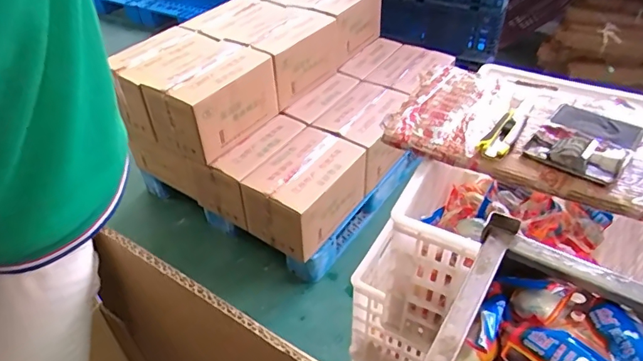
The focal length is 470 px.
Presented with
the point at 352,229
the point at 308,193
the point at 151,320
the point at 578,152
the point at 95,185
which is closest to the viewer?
the point at 95,185

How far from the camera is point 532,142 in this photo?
26.29 inches

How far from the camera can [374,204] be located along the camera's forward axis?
1955mm

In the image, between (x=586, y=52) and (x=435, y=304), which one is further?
(x=586, y=52)

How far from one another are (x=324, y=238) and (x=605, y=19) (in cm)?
138.6

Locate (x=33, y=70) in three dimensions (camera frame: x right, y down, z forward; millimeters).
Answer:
(-123, -47, 195)

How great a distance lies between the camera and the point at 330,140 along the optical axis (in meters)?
1.708

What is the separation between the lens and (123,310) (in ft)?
1.284

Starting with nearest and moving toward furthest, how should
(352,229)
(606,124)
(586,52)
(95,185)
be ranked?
(95,185), (606,124), (352,229), (586,52)

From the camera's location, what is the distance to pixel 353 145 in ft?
5.560

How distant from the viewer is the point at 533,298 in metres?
0.415

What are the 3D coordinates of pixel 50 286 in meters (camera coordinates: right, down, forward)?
(-0.158, 0.062, 0.266)

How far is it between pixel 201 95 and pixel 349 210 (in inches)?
26.18

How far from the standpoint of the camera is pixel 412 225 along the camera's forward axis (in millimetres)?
594

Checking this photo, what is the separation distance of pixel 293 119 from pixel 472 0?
3.546 ft

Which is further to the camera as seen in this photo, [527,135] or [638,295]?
[527,135]

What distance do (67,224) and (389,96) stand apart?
1704 mm

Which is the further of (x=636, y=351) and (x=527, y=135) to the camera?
(x=527, y=135)

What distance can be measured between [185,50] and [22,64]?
1841 mm

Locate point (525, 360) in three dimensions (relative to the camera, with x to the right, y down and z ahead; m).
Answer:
(0.164, 0.145, 0.380)

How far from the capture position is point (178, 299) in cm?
29.4

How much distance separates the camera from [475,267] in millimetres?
408

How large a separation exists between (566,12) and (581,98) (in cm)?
178.1
